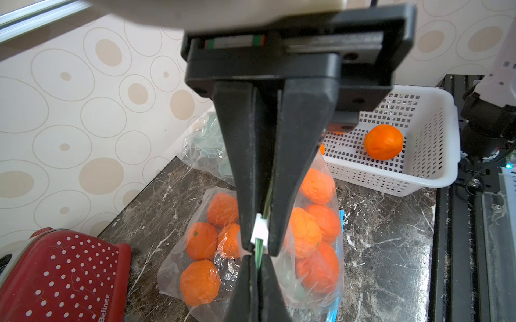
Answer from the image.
Assuming x increases rightward, does the marble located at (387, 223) have a larger x-coordinate than the image's centre pixel?
(1) yes
(2) no
(1) yes
If the photo were a map with north at the top, would the marble be south of the orange located at (199, 281)?
(1) yes
(2) no
(2) no
Compared with the marble, which side edge of the frame is the orange located at (199, 281) closer to, right or left?
(1) right
(2) left
(2) left
